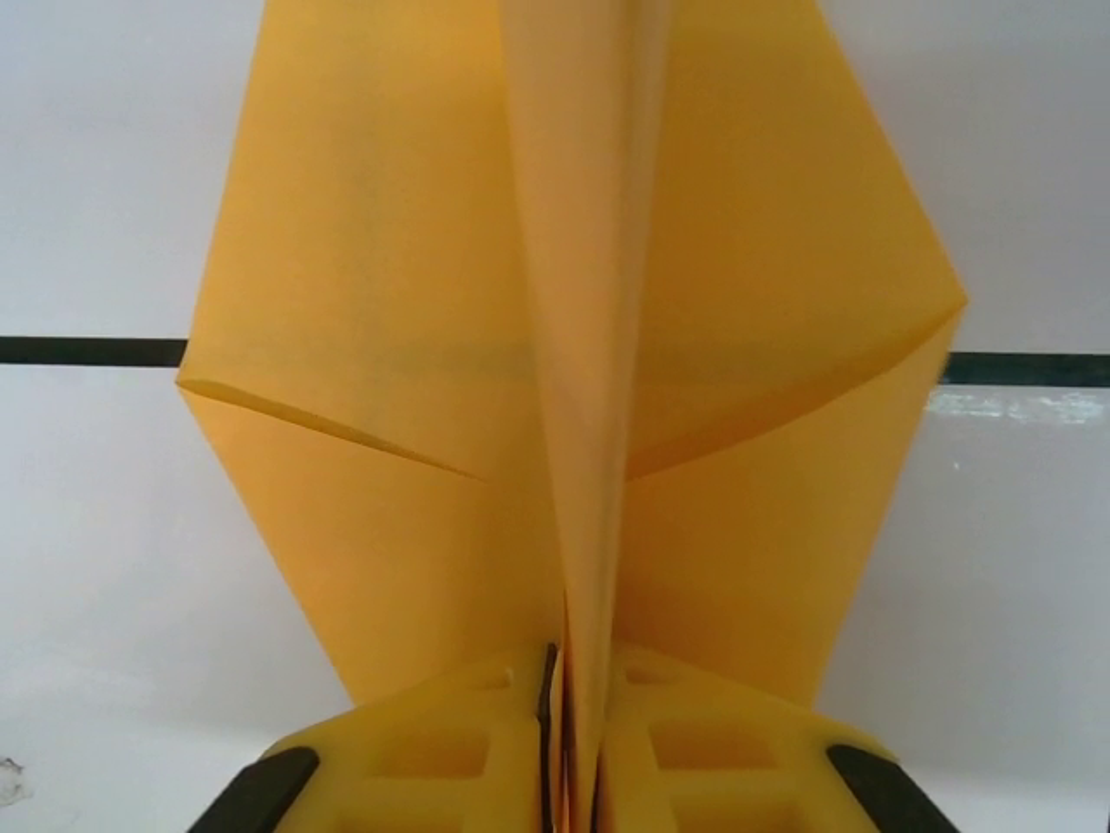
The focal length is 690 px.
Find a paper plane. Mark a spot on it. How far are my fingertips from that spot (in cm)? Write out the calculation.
Where the fingertips would meet: pixel (569, 676), depth: about 9.3 cm
Paper plane: pixel (399, 401), depth: about 9.0 cm
Forward = object depth - fingertip depth = 9.0 - 9.3 = -0.3 cm
Right of the fingertips: about -2.2 cm
Down from the fingertips: about -3.7 cm
Distance = sqrt(forward^2 + right^2 + down^2) = sqrt((-0.3)^2 + (-2.2)^2 + (-3.7)^2) = 4.3 cm
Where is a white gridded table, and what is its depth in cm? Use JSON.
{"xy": [104, 174], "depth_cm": 9.3}
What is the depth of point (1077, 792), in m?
0.09
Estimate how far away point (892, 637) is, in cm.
8.8
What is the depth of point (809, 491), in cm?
8.6
